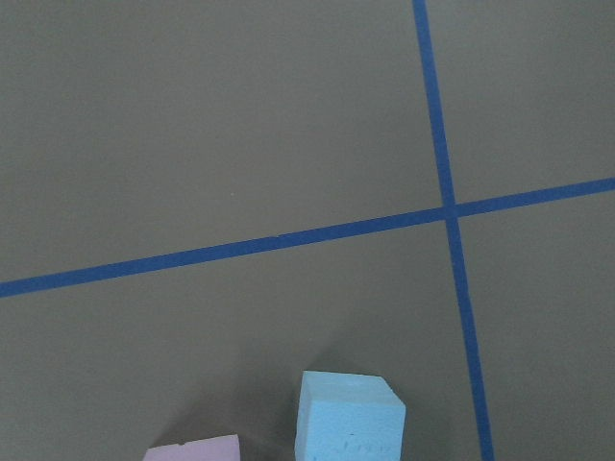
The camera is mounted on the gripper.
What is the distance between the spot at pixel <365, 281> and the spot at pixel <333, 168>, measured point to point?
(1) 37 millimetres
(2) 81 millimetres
2
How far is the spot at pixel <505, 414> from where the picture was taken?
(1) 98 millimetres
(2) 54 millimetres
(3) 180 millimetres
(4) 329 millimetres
4
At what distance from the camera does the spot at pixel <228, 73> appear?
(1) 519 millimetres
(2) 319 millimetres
2
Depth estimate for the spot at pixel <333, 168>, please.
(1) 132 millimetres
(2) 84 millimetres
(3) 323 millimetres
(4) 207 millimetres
3
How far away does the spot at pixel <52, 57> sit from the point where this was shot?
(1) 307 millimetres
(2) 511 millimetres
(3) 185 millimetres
1
